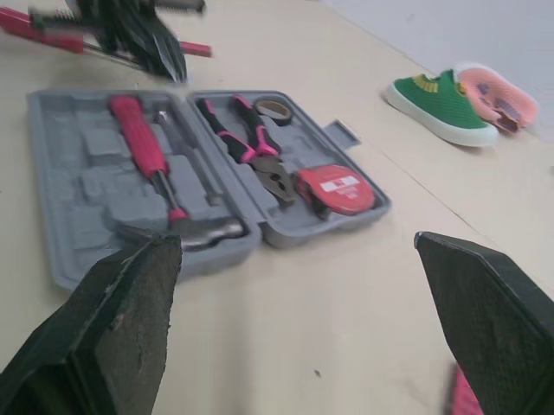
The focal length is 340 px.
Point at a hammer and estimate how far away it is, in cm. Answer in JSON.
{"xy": [199, 235], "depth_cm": 21.4}
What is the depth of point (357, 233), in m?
0.276
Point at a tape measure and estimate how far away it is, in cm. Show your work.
Location: (333, 188)
Opposite edges: (301, 195), (369, 186)
Size in the image = √((369 − 301)² + (195 − 186)²) = 69 px
True size ≈ 6.0 cm
Distance = focal length × true size / size in the image = 340 × 6.0 / 69 = 29.6 cm
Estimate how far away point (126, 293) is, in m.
0.062
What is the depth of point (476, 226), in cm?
33.4
